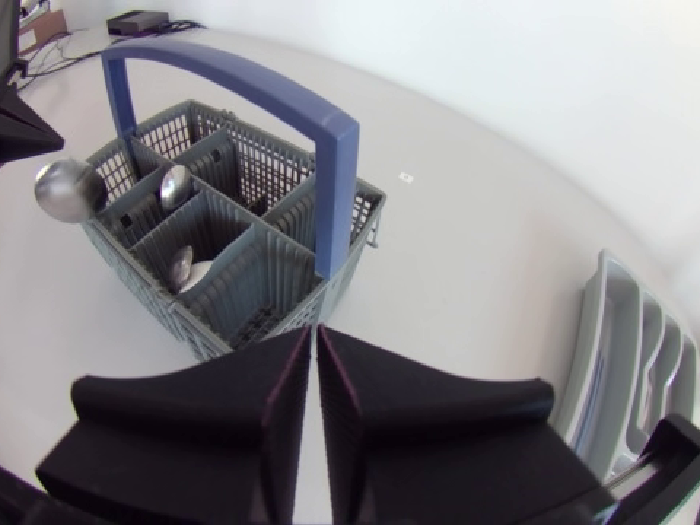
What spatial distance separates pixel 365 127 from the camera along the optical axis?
1.594ft

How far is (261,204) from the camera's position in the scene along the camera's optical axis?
28.6 cm

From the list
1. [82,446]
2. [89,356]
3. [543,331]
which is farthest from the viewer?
[543,331]

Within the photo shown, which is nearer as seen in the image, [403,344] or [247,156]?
[247,156]

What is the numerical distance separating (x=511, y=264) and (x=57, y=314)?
0.514 m

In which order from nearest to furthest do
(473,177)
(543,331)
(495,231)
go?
(543,331), (495,231), (473,177)

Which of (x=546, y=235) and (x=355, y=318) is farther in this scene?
(x=546, y=235)

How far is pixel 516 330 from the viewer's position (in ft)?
1.069

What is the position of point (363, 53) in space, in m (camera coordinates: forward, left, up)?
(0.596, -0.038, 0.435)

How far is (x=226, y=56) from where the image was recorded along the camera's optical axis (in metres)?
0.125

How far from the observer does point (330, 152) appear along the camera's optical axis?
0.122 metres

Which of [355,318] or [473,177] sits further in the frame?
[473,177]

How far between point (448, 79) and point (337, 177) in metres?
0.562

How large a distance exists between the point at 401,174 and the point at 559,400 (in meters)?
0.344

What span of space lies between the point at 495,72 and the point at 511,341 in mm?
470

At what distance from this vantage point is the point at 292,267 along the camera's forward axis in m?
0.212

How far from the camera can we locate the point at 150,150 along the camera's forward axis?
0.222 metres

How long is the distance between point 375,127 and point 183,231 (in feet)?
1.216

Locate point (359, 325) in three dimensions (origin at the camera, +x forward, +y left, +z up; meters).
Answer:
(0.300, -0.009, -0.058)

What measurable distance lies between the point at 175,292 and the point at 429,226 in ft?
0.968

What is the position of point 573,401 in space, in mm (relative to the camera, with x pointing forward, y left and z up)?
(248, -221, -137)

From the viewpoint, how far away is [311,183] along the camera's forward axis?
240 millimetres

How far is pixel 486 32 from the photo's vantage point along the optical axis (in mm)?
447
